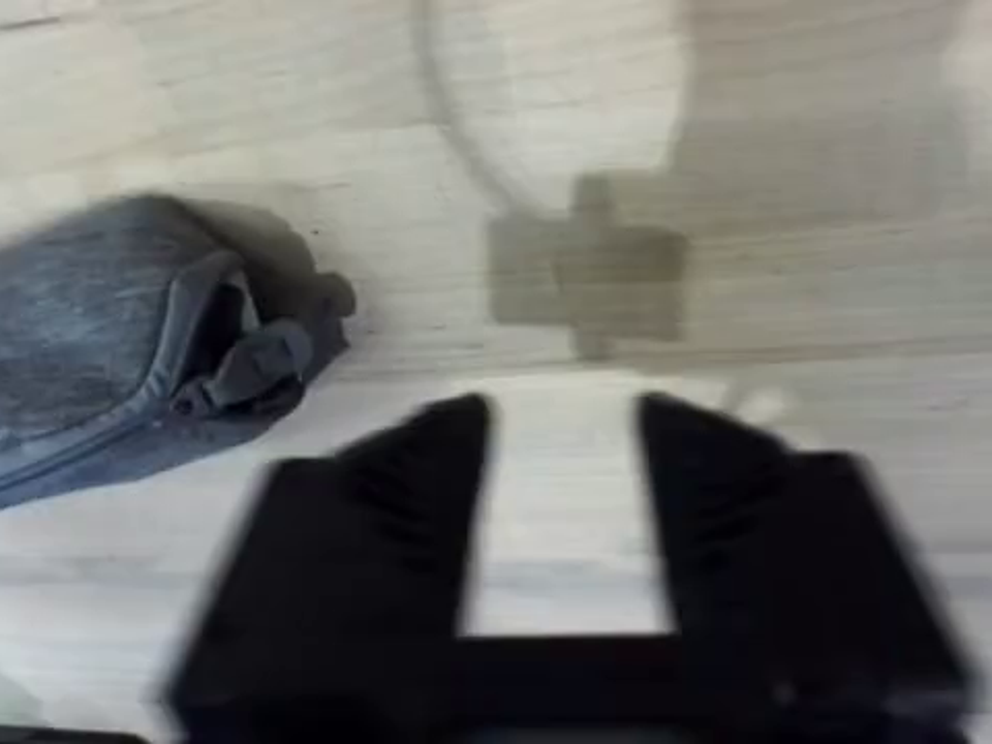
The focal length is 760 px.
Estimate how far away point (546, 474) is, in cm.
29.1
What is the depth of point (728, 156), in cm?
21.5
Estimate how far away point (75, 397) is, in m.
0.215
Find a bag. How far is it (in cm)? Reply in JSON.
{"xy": [98, 358], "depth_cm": 21.8}
